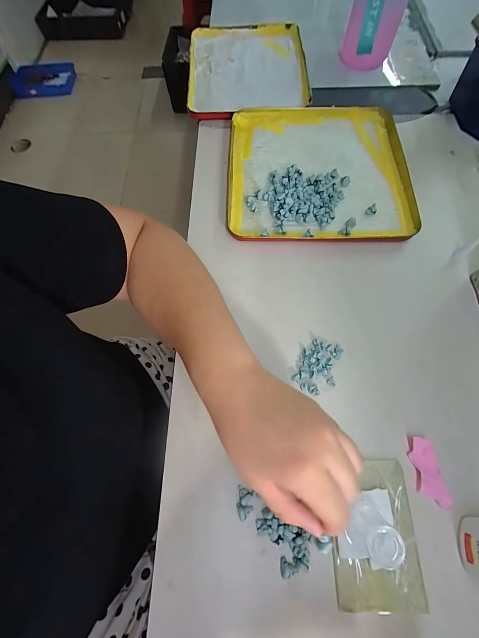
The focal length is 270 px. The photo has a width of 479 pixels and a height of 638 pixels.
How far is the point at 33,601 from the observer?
176 millimetres

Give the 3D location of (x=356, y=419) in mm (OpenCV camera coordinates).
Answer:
(116, 99, 265)

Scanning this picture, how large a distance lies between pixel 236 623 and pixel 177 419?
0.162 meters

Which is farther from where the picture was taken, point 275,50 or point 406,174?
point 275,50

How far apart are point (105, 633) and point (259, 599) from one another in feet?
0.716

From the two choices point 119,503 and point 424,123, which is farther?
point 424,123

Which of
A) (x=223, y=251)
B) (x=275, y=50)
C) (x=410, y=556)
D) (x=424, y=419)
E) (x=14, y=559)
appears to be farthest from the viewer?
(x=275, y=50)

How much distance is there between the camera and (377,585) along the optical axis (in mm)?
215

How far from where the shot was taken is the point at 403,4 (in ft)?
1.338

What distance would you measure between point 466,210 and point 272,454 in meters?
0.417

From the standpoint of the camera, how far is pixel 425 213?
0.352 meters

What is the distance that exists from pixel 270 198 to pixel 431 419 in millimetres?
315

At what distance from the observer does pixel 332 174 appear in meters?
0.371

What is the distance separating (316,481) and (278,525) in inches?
4.12

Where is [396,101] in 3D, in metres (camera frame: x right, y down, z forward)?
(0.273, -0.379, 0.466)

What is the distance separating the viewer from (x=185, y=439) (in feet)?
0.870

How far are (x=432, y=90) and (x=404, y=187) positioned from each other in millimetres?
255

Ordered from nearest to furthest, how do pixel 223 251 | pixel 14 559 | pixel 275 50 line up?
pixel 14 559, pixel 223 251, pixel 275 50

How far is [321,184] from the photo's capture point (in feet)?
1.191

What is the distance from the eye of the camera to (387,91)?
0.469m

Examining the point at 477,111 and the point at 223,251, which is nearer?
the point at 223,251

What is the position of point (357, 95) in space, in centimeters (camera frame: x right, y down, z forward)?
(20.8, -39.5, 47.2)

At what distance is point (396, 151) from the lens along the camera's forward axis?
39.3cm
